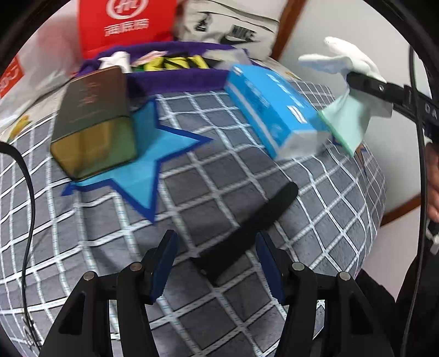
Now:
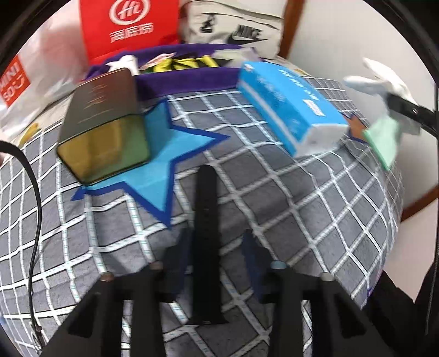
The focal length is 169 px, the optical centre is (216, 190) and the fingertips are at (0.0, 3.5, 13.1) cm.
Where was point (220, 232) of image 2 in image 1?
[202, 229]
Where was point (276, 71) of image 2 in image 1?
[264, 76]
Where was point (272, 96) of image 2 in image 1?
[257, 100]
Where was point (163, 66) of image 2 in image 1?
[155, 64]
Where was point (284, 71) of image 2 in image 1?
[273, 76]
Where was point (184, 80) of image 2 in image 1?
[173, 80]
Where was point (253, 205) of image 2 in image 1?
[232, 205]
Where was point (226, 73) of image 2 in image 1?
[215, 75]
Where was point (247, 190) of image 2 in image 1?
[227, 190]
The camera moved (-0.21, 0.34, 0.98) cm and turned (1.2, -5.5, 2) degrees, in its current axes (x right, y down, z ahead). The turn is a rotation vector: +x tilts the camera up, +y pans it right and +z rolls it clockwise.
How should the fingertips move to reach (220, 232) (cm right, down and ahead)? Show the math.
Same point in image 1: (202, 229)
Lens distortion: small
Corrected for the turn = (202, 229) rotated by (-1.2, 5.5, -2) degrees = (220, 233)
Parallax in y = 233 - 232 = 1 px, too small to triangulate
Depth by eye ≈ 12.8 cm
Right of the camera = (x - centre x) × depth / focal length = (220 - 216) × 12.8 / 169 = 0.3 cm
Down from the camera = (y - centre y) × depth / focal length = (232 - 190) × 12.8 / 169 = 3.2 cm
From the fingertips = (right, down, depth) - fingertips = (0.3, 3.2, 12.8) - (0.0, 3.5, 13.1) = (0.3, -0.3, -0.3) cm
Would closing now pinch that exact spot? yes
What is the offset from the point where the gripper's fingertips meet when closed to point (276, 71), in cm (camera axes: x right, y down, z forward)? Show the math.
Same point in image 1: (264, 76)
Lens distortion: too large to triangulate
Depth by eye ≈ 18.1 cm
Right of the camera ≈ 8.3 cm
Down from the camera ≈ -16.6 cm
From the fingertips = (right, down, depth) - fingertips = (8.3, -16.6, 18.1) - (0.0, 3.5, 13.1) = (8.3, -20.1, 5.0) cm
Would closing now pinch that exact spot? no
